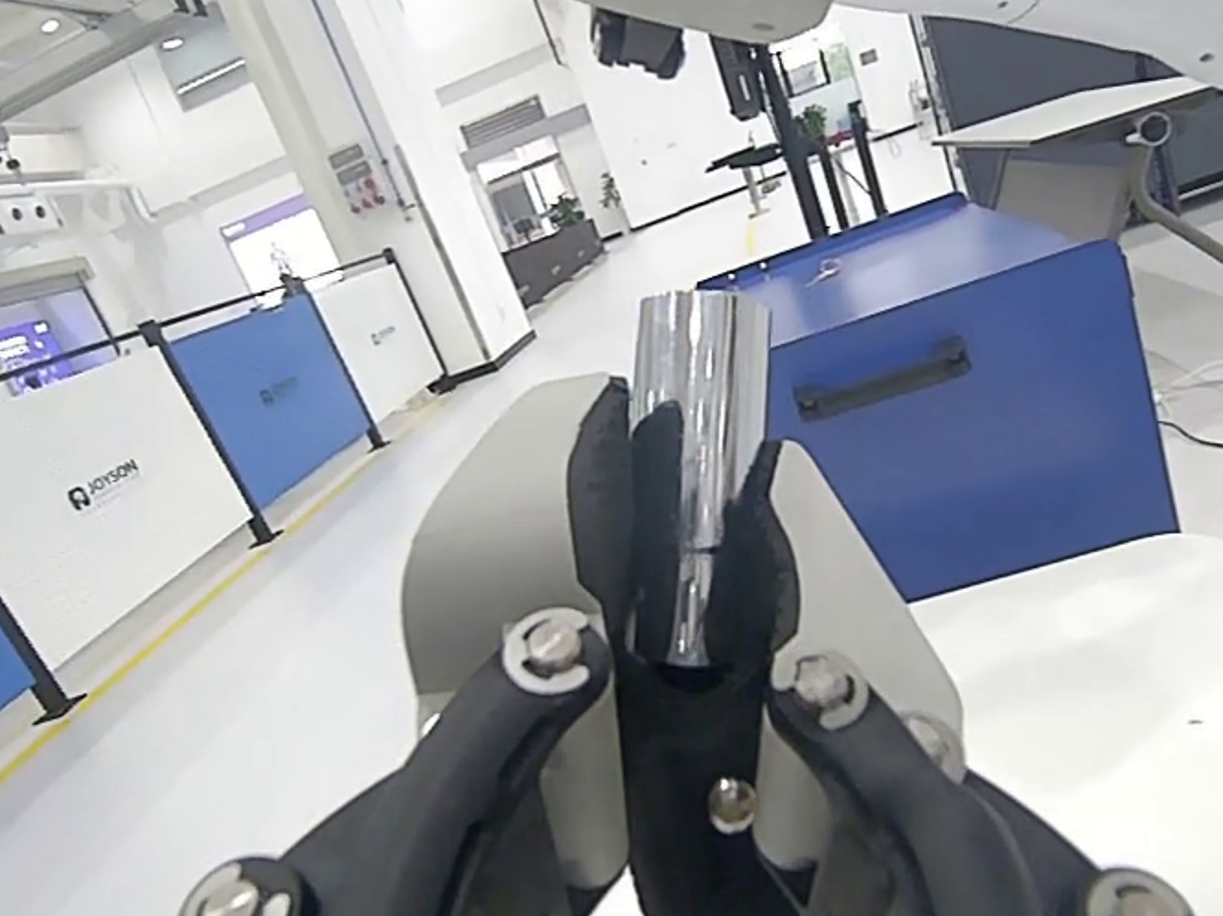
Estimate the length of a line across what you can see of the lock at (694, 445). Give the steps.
Real size ~ 5.2 cm
Opposite edges: (685, 662), (702, 289)
Apparent size = sqrt((702 - 685)**2 + (662 - 289)**2) = 373 px
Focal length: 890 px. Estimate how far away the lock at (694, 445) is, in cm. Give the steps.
Depth = focal length * real size / apparent size = 890 * 5.2 / 373 = 12.4 cm
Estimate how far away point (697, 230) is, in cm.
694.9
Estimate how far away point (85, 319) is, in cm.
594.4
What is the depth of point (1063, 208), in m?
2.577
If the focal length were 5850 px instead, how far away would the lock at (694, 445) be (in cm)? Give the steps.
Depth = focal length * real size / apparent size = 5850 * 5.2 / 373 = 81.6 cm
